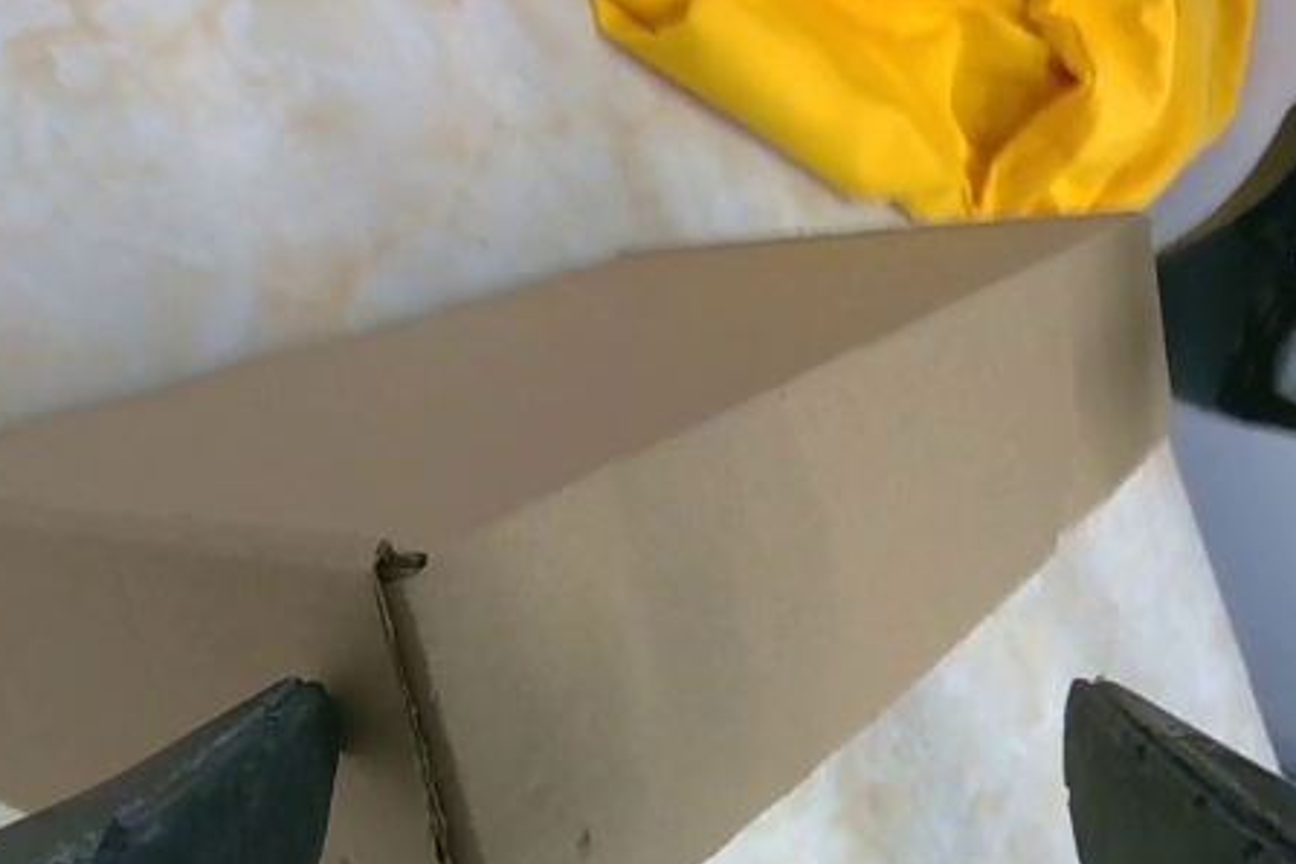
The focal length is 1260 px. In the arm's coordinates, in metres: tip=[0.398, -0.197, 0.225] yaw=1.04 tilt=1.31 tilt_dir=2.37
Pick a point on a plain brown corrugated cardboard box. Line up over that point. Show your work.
Plain brown corrugated cardboard box: at (613, 514)
Going straight down, the gripper lands at: (605, 735)
Gap right in the image ≈ -0.005 m
Gap up in the image ≈ 0.027 m
Image right, in the arm's axes = (cos(yaw), sin(yaw)) = (cos(1.04), sin(1.04)) = (0.506, 0.862)
Image up, in the arm's axes = (-sin(yaw), cos(yaw)) = (-0.862, 0.506)
Move = gap right × image right + gap up × image up = -0.005 × (0.506, 0.862) + 0.027 × (-0.862, 0.506) = (-0.026, 0.009) m
Goal = tip + move = (0.398, -0.197) + (-0.026, 0.009) = (0.372, -0.188) m
Distance to move = √((-0.026)² + 0.009²) = 0.028 m
Already lined up (within 0.02 m)? 0.028 ≥ 0.02, so no
